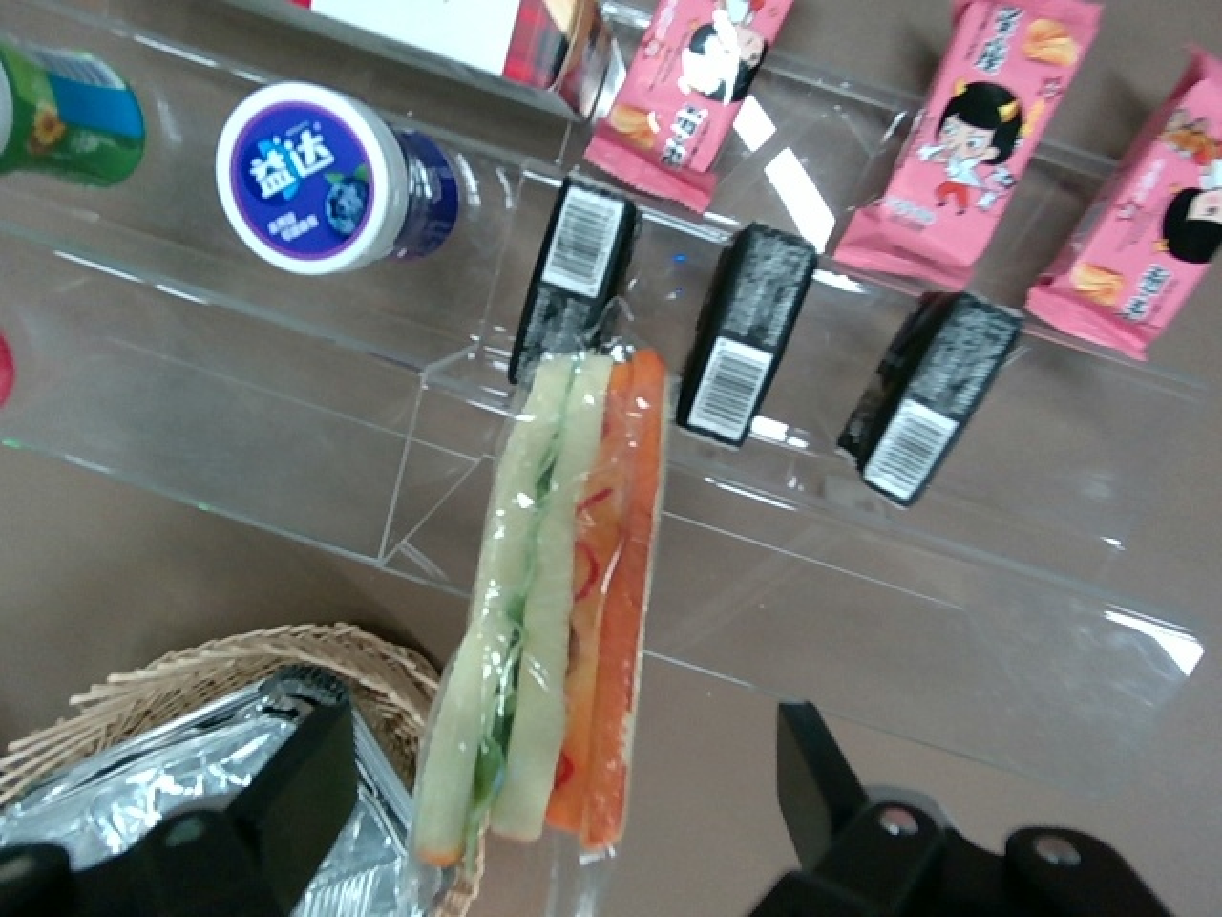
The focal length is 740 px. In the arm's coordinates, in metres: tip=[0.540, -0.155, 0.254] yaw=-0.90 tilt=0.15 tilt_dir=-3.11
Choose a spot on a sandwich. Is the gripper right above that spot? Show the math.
Sandwich: at (556, 612)
Going straight down, the gripper lands at: (597, 620)
Error right in the image ≈ -0.011 m
Error up in the image ≈ 0.002 m
Image right, in the arm's axes = (cos(yaw), sin(yaw)) = (cos(-0.90), sin(-0.90)) = (0.622, -0.783)
Image up, in the arm's axes = (-sin(yaw), cos(yaw)) = (0.783, 0.622)
Move = error right * image right + error up * image up = -0.011 * (0.622, -0.783) + 0.002 * (0.783, 0.622) = (-0.005, 0.010) m
New position = tip + move = (0.540, -0.155) + (-0.005, 0.010) = (0.535, -0.145) m
Distance to move = sqrt((-0.005)^2 + 0.010^2) = 0.011 m
Lined up (within 0.02 m)? 0.011 < 0.02, so yes
